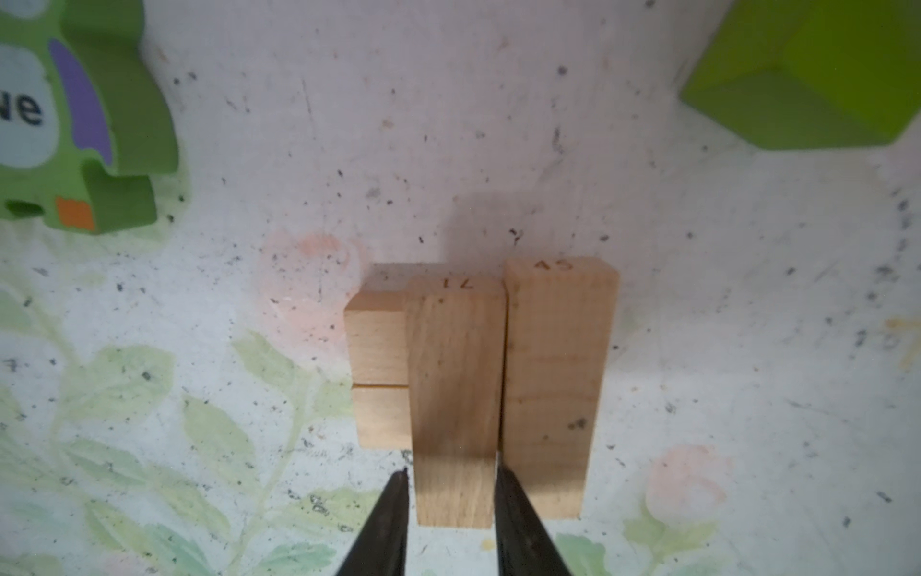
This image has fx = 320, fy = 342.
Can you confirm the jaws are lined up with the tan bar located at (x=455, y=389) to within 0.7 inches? no
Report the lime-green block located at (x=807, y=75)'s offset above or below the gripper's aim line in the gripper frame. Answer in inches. up by 4 inches
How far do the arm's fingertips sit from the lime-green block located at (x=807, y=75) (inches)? 5 inches
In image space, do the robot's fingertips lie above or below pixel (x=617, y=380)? below
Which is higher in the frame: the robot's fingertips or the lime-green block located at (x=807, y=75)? the lime-green block located at (x=807, y=75)
